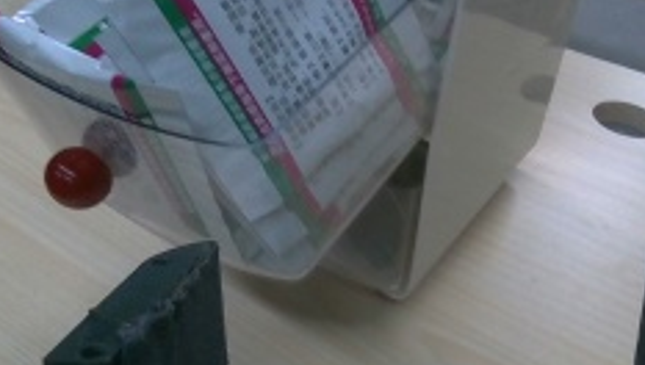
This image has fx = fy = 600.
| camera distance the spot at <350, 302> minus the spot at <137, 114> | 6 inches |
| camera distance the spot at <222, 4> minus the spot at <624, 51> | -68 inches |
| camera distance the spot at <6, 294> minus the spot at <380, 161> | 4 inches |
